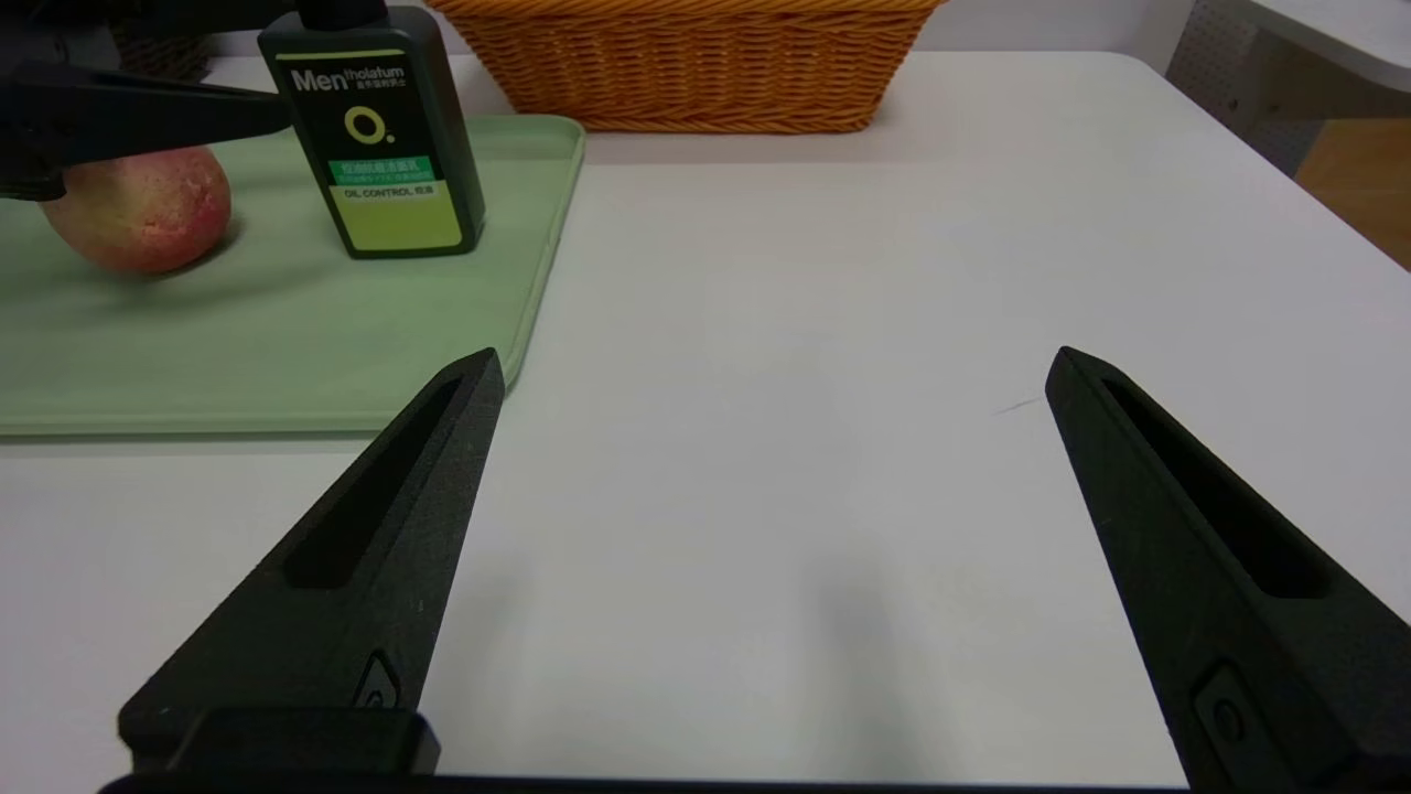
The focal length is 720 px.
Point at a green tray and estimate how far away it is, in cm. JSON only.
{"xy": [287, 340], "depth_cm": 29.9}
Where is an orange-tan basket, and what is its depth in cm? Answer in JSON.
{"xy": [624, 64], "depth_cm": 40.8}
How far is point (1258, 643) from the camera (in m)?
0.067
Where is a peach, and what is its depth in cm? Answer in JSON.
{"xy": [139, 216], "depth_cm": 30.8}
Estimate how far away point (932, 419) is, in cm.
26.3
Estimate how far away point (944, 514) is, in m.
0.231
